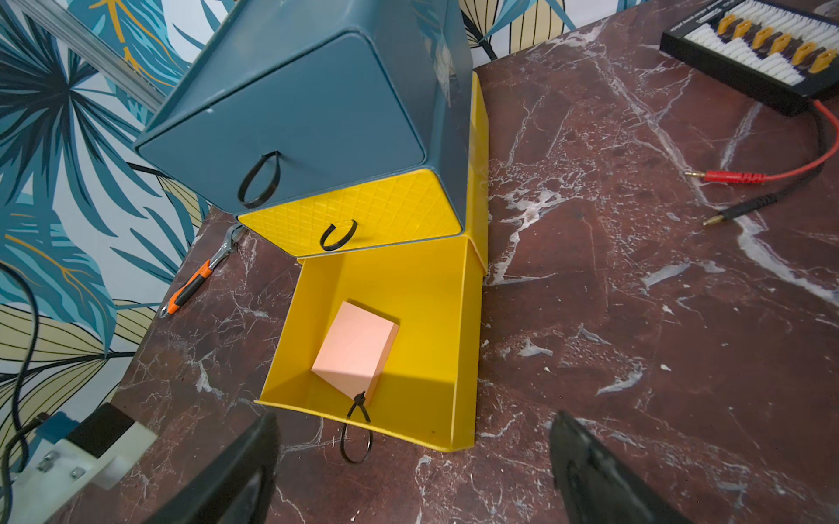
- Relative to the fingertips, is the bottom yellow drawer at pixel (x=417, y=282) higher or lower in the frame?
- higher
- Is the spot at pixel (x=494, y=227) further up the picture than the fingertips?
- yes
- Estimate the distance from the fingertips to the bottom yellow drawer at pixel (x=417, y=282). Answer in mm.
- 224 millimeters
